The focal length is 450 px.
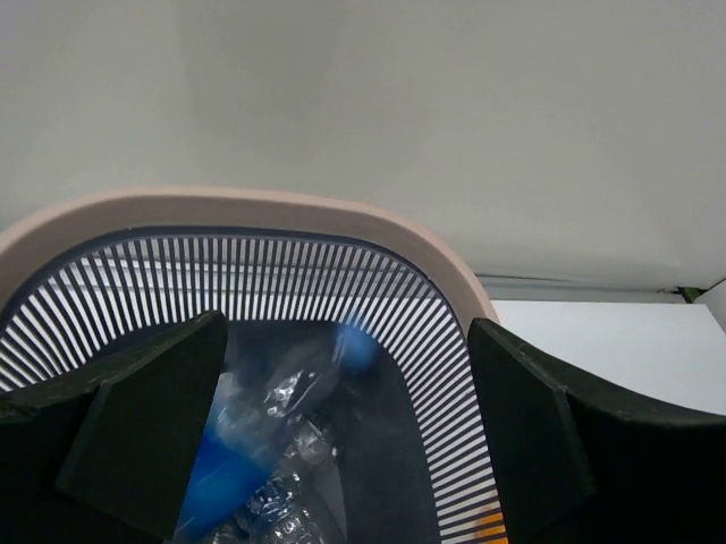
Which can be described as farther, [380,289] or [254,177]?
[254,177]

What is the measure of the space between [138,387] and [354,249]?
0.649 ft

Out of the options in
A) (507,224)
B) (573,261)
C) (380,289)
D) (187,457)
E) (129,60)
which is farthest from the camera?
(573,261)

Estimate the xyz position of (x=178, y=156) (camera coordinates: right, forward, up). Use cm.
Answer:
(-18.5, 44.4, 12.0)

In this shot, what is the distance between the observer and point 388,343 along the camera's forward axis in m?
0.32

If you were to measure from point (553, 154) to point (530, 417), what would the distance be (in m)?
0.46

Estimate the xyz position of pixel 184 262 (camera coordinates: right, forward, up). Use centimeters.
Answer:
(-10.6, 26.3, 0.8)

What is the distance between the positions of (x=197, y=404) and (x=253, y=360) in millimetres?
222

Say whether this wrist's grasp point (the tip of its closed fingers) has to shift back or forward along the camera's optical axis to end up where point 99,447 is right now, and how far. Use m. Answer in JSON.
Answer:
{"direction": "back", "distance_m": 0.069}

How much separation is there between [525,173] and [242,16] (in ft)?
1.11

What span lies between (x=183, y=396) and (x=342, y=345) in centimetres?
23.2

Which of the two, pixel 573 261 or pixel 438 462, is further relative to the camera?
pixel 573 261

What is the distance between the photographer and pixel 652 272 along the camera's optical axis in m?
0.72

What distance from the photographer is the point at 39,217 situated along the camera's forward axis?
195 mm

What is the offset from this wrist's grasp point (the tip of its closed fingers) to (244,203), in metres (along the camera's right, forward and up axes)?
(-0.060, 0.097, 0.057)

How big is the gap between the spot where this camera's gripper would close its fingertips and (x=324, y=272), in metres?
0.15

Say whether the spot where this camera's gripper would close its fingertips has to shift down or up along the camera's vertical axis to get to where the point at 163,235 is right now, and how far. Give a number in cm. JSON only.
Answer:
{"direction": "up", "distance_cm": 3.9}

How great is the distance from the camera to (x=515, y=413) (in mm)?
103

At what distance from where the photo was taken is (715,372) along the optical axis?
693 mm

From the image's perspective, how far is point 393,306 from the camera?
30.5 centimetres

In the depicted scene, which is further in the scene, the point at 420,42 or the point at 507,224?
the point at 507,224

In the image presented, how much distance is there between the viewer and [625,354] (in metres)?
0.67

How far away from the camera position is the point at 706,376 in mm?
683

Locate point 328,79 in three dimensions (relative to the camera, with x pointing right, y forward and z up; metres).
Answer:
(-0.030, 0.390, 0.173)

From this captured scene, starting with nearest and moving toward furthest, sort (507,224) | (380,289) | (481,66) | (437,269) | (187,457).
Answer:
(187,457) → (437,269) → (380,289) → (481,66) → (507,224)

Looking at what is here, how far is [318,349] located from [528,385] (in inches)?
10.49

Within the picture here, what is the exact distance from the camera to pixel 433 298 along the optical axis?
10.92 inches
